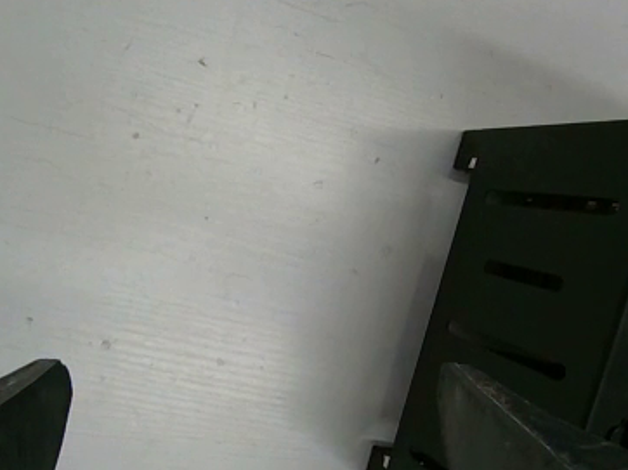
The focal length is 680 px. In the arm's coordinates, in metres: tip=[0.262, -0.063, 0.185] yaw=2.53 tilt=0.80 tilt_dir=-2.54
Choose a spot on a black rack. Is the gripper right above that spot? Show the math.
Black rack: pixel (566, 313)
Where the gripper would land: (139, 283)
Gap right in the picture ~ 0.141 m
Gap up in the picture ~ -0.002 m
Picture right, in the arm's axes = (cos(yaw), sin(yaw)) = (cos(2.53), sin(2.53)) = (-0.819, 0.574)
Picture up, in the arm's axes = (-sin(yaw), cos(yaw)) = (-0.574, -0.819)
Move = gap right * picture right + gap up * picture up = 0.141 * (-0.819, 0.574) + (-0.002) * (-0.574, -0.819) = (-0.114, 0.083) m
New position = tip + move = (0.262, -0.063) + (-0.114, 0.083) = (0.148, 0.020) m
Length of the move = sqrt((-0.114)**2 + 0.083**2) = 0.141 m
Lined up (within 0.02 m)? 0.141 >= 0.02, so no
